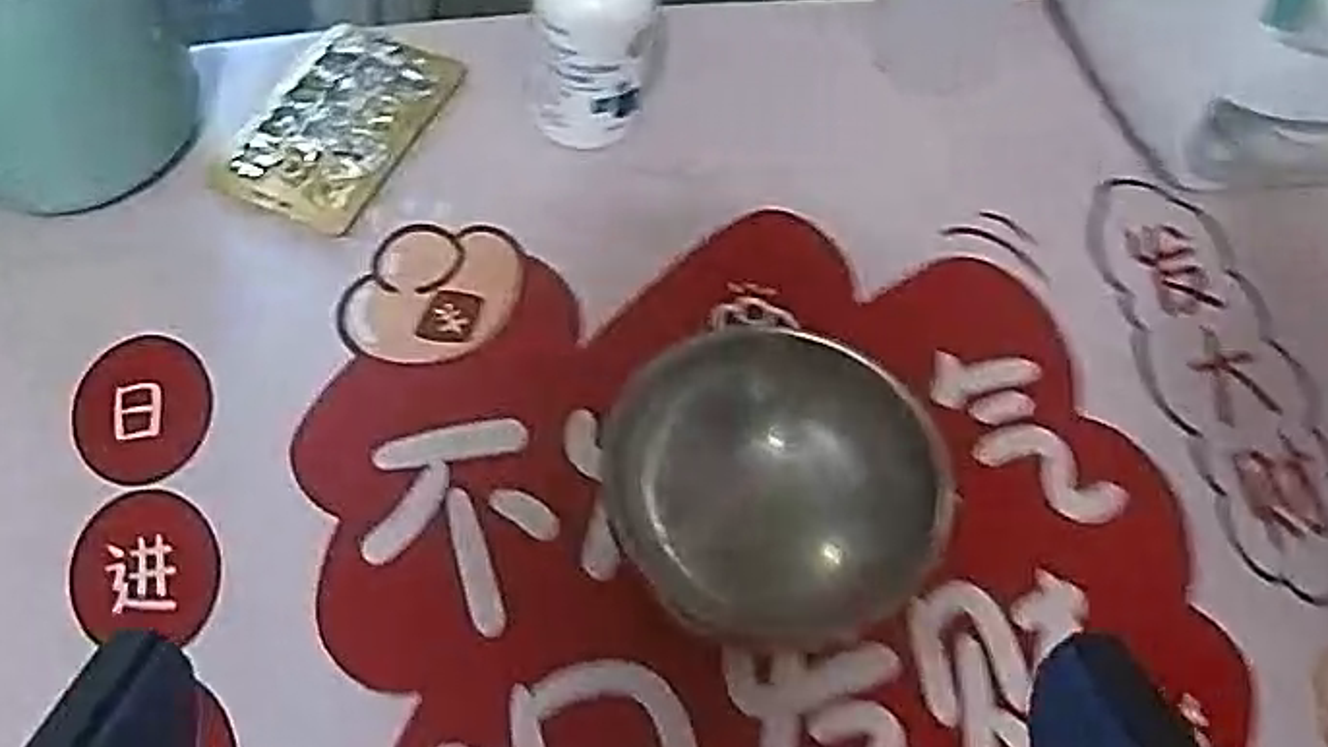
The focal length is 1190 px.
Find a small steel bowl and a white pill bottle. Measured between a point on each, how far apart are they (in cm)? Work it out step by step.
Small steel bowl: at (779, 484), depth ≈ 39.0 cm
White pill bottle: at (601, 26), depth ≈ 45.9 cm
Offset in the image plane ≈ 18.1 cm
Depth offset = 45.9 - 39.0 = 6.9 cm
Straight-line distance = √(offset in the image plane² + depth offset²) = √(18.1² + 6.9²) = 19.4 cm
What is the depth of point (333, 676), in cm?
37.3
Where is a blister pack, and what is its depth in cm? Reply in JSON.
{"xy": [339, 132], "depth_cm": 50.3}
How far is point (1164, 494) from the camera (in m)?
0.437
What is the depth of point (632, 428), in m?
0.374
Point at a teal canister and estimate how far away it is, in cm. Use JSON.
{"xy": [53, 26], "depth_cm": 40.1}
